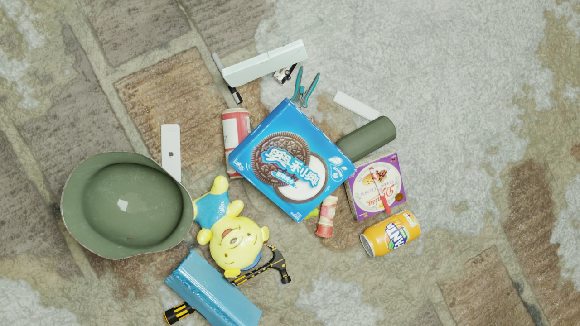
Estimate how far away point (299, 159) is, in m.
0.94
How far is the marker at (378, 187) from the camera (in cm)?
104.5
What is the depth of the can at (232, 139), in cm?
102.2
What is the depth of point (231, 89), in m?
1.04
